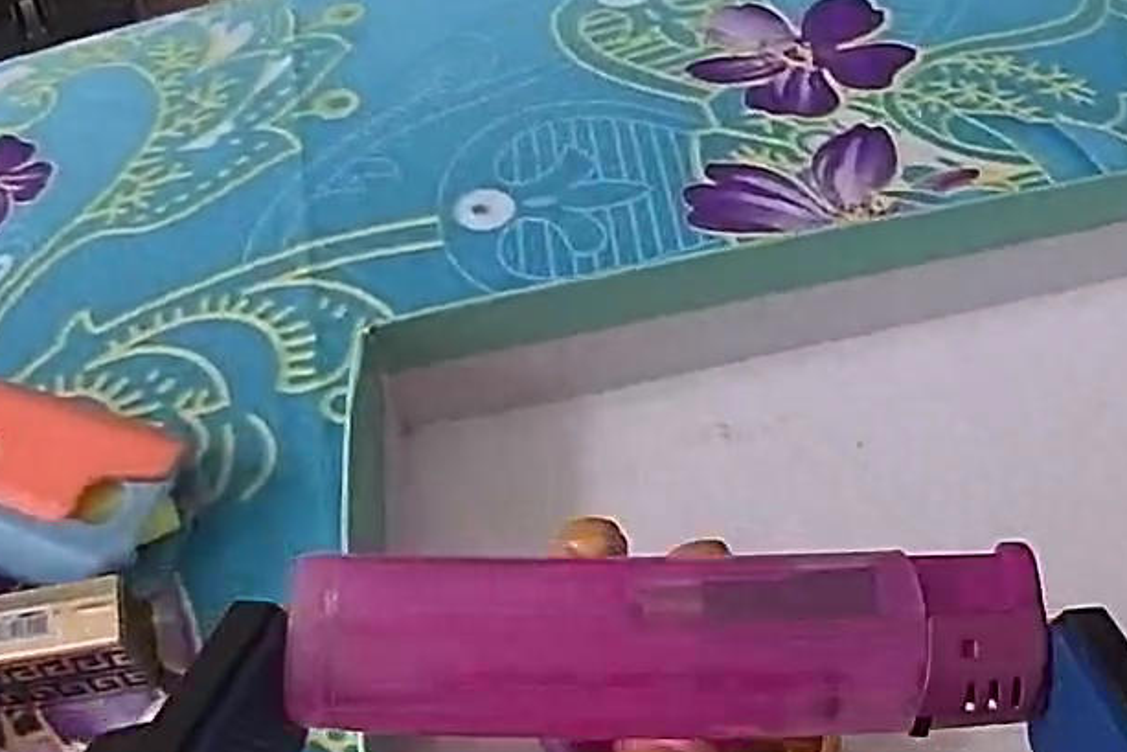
Question: Would you say the teal floral cloth at (171, 221) is closer to the viewer than the pink lighter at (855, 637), or farther from the viewer?
Answer: Farther.

Question: Moving the pink lighter horizontally to reach the teal floral cloth at (171, 221): right or left?
Answer: Left.

Question: To be placed on the teal floral cloth at (171, 221), does the pink lighter have to go down or up in the frame?
Answer: Up.

Question: The pink lighter wider than 0.3 inches? Return a boolean.
Answer: True

